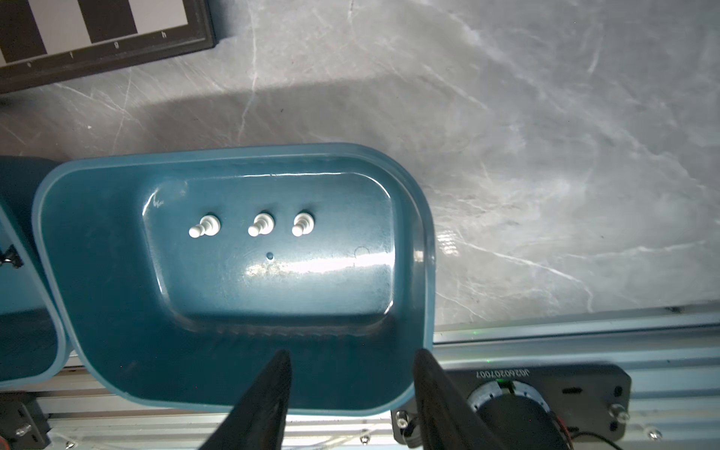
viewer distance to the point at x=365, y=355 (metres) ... 0.21
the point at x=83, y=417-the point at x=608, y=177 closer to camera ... point at x=608, y=177
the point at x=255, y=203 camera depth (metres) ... 0.21
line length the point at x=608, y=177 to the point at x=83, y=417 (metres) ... 0.56
